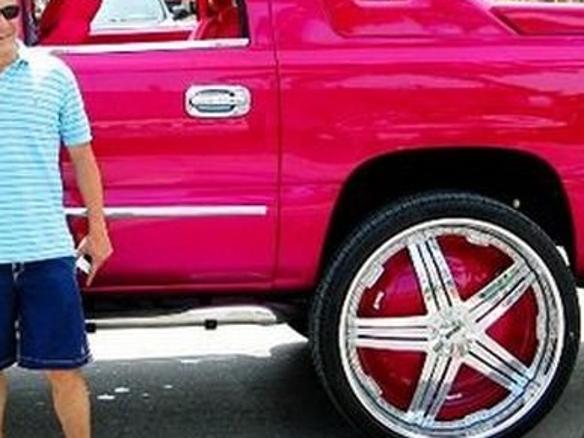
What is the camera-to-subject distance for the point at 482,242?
512 centimetres

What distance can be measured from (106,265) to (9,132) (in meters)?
0.70

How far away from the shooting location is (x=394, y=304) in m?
5.15

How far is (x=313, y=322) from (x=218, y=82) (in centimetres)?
88

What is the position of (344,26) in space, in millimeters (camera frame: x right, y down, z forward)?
(179, -651, 5010)

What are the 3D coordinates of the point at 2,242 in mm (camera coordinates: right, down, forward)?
(-860, 69, 4410)

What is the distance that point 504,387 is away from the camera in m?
5.21

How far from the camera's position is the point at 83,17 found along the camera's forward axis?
529 centimetres

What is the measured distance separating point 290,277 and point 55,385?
0.91 meters

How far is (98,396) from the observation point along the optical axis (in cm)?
606

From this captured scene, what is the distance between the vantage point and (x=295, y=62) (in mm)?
4934

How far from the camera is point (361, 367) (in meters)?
5.10

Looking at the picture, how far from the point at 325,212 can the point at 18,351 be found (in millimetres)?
1129

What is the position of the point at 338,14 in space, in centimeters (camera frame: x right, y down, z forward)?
(16, -69, 502)

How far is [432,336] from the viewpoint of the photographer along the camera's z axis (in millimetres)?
5154

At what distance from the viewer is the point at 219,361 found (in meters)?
6.59

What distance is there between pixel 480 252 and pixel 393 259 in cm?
32

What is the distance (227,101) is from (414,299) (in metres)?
0.96
